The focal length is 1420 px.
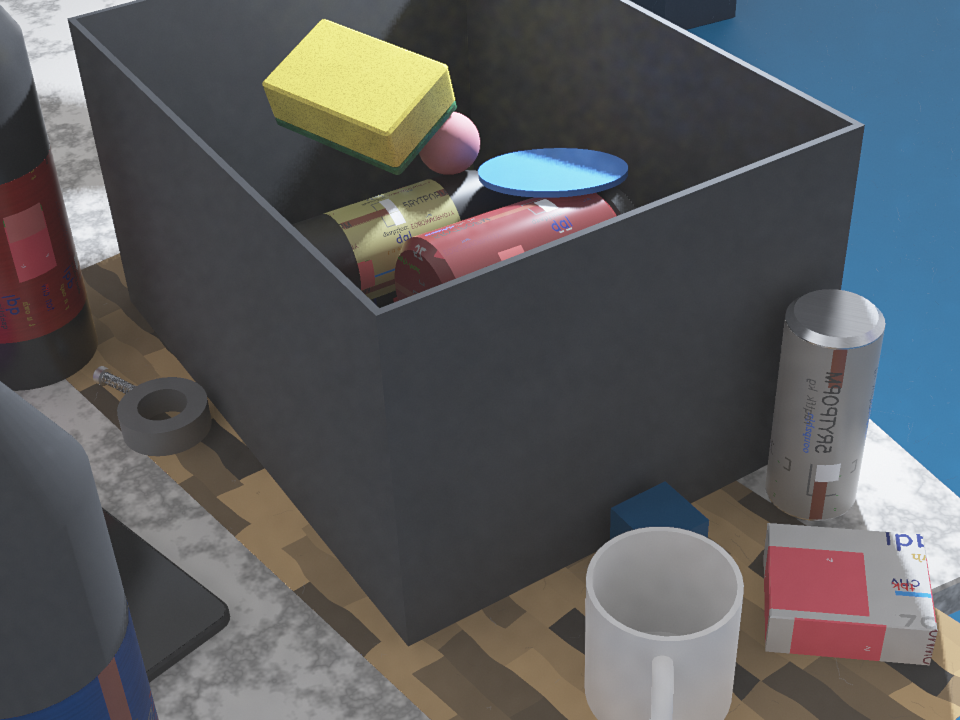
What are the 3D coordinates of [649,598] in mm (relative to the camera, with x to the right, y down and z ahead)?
(89, 126, 751)

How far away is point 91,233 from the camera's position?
1119mm

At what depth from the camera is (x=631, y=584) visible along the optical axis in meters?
0.742

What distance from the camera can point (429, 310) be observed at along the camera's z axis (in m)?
0.652

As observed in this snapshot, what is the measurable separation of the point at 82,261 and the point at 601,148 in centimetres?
40.8

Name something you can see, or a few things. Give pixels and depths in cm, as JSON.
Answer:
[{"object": "bolt", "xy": [111, 380], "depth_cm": 95.1}, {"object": "box", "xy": [848, 594], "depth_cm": 75.1}]

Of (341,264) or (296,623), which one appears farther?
(341,264)

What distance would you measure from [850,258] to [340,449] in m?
1.879

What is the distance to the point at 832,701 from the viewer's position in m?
0.730

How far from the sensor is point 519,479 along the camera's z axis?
75.0 centimetres

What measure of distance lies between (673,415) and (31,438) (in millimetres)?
391

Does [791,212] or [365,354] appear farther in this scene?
[791,212]

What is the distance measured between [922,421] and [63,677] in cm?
177.3

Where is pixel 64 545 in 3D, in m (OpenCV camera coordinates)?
(-0.152, 0.068, 0.521)

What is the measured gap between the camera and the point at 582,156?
90.2 centimetres

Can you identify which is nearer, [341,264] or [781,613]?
[781,613]

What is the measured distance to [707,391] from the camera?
0.803m

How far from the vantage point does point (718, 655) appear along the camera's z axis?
0.682 m
